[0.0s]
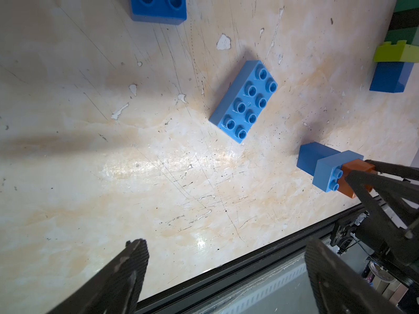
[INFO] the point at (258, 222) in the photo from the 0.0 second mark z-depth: 25.6 cm
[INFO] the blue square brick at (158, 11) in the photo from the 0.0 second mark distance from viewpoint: 10.4 cm
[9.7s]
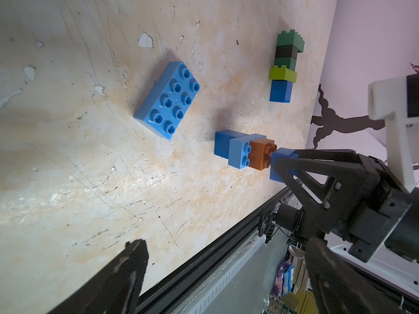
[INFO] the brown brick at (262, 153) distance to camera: 20.2 cm
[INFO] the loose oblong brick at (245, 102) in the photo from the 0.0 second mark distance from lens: 14.9 cm
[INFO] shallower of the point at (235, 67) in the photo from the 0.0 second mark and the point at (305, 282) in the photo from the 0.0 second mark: the point at (235, 67) in the photo from the 0.0 second mark
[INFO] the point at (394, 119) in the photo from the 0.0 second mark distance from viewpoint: 33.0 cm
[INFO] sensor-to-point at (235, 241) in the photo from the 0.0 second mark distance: 25.0 cm
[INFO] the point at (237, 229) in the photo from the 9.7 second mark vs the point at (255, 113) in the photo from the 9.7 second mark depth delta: 5.5 cm
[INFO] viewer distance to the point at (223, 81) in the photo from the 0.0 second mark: 15.5 cm
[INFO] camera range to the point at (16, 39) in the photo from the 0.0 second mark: 10.2 cm
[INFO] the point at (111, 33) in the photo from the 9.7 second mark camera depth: 13.5 cm
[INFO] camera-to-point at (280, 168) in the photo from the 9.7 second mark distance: 19.0 cm
